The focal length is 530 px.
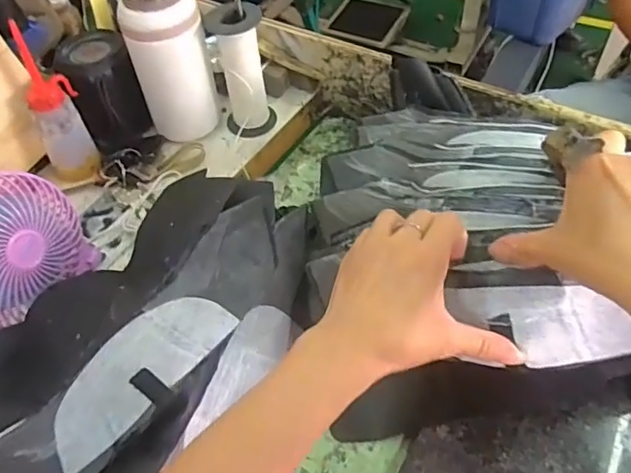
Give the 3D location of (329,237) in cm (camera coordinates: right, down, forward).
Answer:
(1.2, 0.0, 49.0)

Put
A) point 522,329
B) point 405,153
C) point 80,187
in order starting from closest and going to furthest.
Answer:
point 522,329 → point 405,153 → point 80,187

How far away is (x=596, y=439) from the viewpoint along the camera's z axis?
1.333 feet

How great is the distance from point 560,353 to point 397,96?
0.294 metres

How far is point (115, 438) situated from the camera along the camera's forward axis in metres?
0.378

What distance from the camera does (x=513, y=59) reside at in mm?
1513

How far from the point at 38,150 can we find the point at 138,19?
200mm

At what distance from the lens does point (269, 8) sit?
2.075 metres

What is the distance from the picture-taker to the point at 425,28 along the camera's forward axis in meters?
2.067

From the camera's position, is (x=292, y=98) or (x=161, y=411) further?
(x=292, y=98)

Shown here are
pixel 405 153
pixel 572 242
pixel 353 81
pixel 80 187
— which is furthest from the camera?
pixel 353 81

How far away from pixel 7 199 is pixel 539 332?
0.420 m

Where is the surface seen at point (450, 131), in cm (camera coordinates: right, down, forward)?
(12.1, -9.6, 47.8)

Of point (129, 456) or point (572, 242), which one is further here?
point (129, 456)

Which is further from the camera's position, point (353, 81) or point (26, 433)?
point (353, 81)

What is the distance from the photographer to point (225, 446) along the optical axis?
29.1 centimetres

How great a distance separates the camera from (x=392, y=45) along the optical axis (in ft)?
6.271

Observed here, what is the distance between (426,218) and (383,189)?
106mm

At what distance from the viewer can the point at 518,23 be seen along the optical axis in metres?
1.475

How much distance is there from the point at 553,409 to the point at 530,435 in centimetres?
2.7

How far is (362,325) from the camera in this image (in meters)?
0.329

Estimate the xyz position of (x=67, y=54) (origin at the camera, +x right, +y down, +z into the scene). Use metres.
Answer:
(-0.273, -0.200, 0.551)

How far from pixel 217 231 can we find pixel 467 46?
152.0cm
